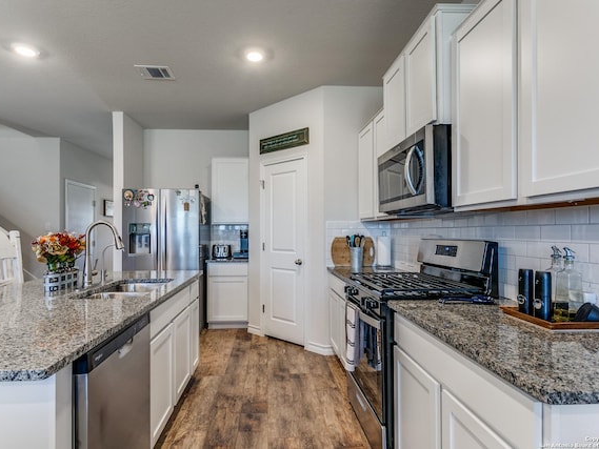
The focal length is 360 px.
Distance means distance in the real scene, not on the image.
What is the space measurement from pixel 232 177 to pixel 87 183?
3597mm

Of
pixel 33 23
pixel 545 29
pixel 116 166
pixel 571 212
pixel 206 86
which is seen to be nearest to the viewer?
pixel 545 29

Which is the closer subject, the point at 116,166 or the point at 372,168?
the point at 372,168

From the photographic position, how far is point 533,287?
1312mm

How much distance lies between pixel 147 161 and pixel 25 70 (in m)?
1.90

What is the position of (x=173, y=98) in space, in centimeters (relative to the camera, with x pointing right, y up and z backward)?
(-133, 133, -372)

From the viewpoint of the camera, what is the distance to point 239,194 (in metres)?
4.54

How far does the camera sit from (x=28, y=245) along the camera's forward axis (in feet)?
18.2

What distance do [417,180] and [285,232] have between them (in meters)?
2.12

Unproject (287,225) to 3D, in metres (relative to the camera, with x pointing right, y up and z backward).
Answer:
(-0.12, -0.01, -3.74)

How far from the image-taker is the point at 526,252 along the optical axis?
5.27 ft

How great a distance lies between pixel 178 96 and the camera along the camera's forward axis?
366 centimetres

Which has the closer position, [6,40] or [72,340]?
[72,340]

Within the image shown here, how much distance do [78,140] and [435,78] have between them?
5745 millimetres

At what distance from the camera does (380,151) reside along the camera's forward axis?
8.81ft

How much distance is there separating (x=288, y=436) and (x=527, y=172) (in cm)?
185

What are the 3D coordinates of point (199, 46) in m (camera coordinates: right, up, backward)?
(-0.76, 1.34, -2.68)

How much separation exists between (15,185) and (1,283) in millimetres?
4259

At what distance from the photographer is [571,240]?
1.37 metres

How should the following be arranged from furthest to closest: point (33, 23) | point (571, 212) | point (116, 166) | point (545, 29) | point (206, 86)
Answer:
point (116, 166)
point (206, 86)
point (33, 23)
point (571, 212)
point (545, 29)

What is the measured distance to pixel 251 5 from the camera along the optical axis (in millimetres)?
2198

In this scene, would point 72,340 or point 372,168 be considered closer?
point 72,340

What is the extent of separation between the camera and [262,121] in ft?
13.4
